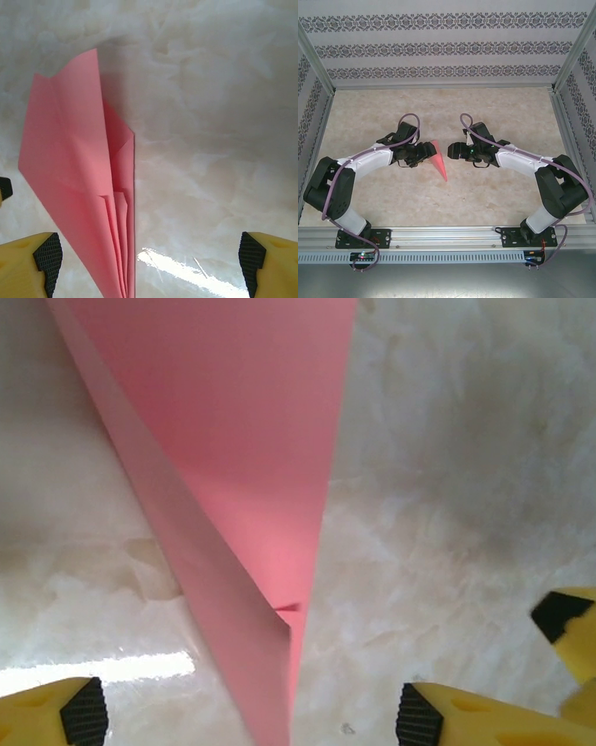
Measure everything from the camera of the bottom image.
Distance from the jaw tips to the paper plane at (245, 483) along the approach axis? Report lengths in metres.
about 0.074 m
